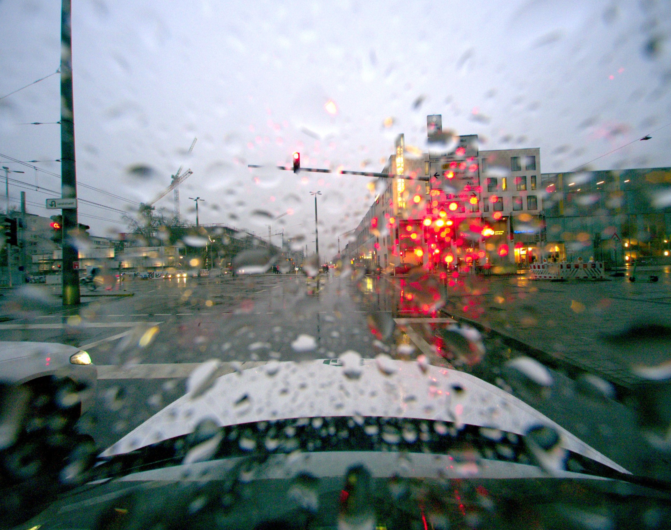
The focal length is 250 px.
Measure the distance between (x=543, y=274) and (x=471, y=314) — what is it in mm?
13285

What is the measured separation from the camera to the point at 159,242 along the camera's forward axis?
77580 millimetres

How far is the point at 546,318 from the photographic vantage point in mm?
6063

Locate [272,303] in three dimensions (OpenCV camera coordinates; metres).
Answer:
(-2.59, 1.53, 9.69)

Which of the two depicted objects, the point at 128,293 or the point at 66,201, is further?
the point at 128,293

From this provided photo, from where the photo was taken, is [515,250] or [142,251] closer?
[515,250]

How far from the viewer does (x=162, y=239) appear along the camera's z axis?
7401 cm

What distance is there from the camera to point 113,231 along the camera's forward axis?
10993 mm

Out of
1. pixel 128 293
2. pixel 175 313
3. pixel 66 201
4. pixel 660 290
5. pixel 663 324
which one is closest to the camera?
pixel 663 324

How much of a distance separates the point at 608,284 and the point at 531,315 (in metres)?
12.9

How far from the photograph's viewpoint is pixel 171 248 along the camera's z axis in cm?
6995

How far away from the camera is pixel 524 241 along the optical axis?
4743 centimetres

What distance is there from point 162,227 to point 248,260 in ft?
106

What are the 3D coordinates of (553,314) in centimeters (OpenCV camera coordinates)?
(555, 130, 654)

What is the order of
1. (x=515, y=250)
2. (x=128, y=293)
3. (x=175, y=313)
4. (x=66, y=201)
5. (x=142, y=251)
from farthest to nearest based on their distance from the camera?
1. (x=142, y=251)
2. (x=515, y=250)
3. (x=128, y=293)
4. (x=66, y=201)
5. (x=175, y=313)

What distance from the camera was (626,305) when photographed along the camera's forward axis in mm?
6964

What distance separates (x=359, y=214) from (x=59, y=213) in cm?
4943

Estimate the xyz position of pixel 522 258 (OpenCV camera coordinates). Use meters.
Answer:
(34.42, -0.97, 47.45)

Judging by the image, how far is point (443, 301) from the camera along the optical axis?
389 inches

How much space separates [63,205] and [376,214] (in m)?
55.8

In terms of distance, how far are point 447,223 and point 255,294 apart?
1733 inches

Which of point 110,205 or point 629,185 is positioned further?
point 629,185

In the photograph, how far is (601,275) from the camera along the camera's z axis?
570 inches
